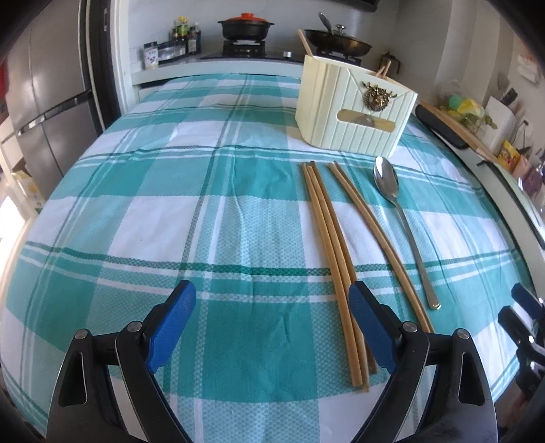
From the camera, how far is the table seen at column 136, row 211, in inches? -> 7.1 inches
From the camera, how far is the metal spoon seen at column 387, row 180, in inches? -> 9.0 inches
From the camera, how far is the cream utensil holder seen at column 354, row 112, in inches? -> 9.4 inches
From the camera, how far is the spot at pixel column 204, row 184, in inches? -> 8.3 inches
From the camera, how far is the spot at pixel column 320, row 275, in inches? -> 6.3 inches
